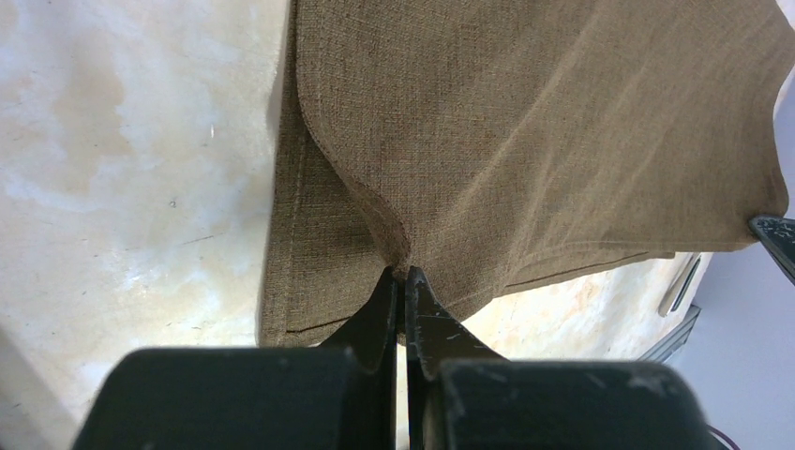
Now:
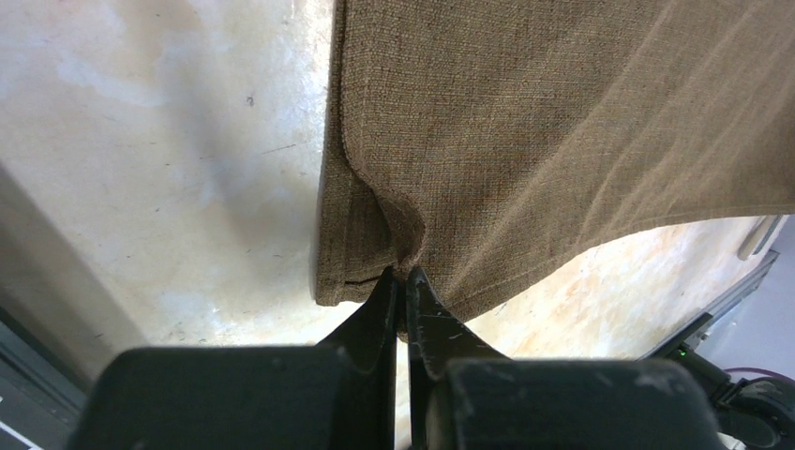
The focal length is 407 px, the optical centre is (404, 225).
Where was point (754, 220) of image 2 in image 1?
[669, 279]
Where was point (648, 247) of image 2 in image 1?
[564, 308]
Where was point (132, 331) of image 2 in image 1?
[51, 400]
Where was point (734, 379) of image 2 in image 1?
hidden
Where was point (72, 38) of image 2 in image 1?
[21, 165]
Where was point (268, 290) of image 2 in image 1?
hidden
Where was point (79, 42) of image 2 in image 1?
[26, 168]
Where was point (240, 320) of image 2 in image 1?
hidden
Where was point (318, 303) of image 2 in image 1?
hidden
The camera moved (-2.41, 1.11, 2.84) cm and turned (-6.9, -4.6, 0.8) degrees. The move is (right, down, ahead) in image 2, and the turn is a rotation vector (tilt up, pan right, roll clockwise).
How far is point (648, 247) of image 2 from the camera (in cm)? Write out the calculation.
Match in image 1: (564, 308)
Lens distortion: small
Corrected for the turn = (564, 308) rotated by (6.9, 4.6, -0.8) degrees = (601, 257)
Parallax in x = 601 - 648 = -47 px
Pixels from centre = 601 - 404 = 197 px
Depth = (focal length × move right - pixels from centre × move ahead) / parallax = (407 × (-2.41) - 197 × 2.84) / (-47) = (-980.87 - 559.48) / (-47) = -1540.35 / (-47) = 32.8 cm
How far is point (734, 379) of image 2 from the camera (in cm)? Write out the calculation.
Match in image 1: hidden, so can't triangulate
Depth by eye ≈ 76.9 cm
